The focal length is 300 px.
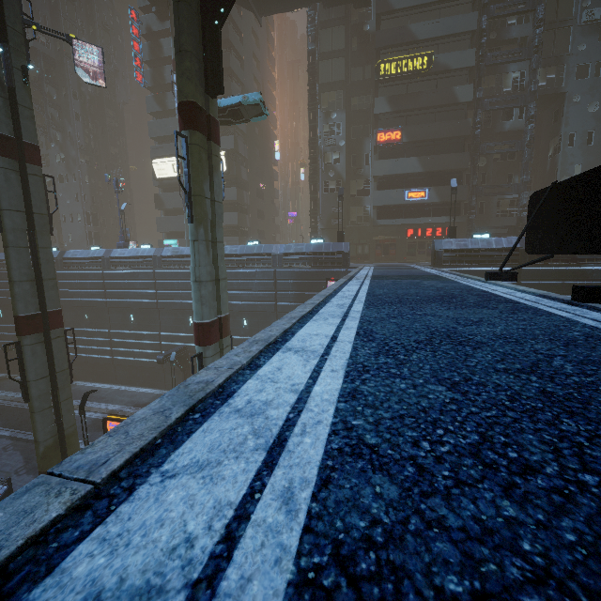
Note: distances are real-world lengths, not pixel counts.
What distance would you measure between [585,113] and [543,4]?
1035 centimetres

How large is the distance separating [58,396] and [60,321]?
175 inches

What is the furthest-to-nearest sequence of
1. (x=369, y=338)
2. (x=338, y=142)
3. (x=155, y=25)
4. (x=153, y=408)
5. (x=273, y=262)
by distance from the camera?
(x=155, y=25), (x=338, y=142), (x=273, y=262), (x=369, y=338), (x=153, y=408)

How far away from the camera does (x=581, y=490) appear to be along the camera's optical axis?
1136 mm

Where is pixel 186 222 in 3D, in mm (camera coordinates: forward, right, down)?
(29766, -11302, -7767)

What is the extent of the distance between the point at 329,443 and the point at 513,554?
0.75 m

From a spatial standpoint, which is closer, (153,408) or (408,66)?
(153,408)

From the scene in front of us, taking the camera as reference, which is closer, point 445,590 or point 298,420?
point 445,590

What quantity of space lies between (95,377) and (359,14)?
1895 inches

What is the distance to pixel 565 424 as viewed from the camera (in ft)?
5.15

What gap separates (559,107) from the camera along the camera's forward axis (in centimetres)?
3019

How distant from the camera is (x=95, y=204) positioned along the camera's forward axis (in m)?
48.8

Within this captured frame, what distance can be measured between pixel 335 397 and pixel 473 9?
4378 centimetres

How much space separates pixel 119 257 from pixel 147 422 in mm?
33183

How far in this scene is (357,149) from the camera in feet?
112

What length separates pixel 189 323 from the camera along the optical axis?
28.4 m

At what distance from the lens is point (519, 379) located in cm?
213

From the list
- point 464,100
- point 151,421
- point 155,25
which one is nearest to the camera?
point 151,421

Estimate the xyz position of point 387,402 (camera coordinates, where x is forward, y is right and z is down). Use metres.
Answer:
(1.84, 0.53, 0.63)

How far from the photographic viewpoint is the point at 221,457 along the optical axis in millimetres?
1361

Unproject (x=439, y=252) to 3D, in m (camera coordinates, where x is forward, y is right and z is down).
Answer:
(22.47, 10.36, -3.62)

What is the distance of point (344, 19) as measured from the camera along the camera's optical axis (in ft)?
102

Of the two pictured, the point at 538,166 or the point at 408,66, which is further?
the point at 538,166
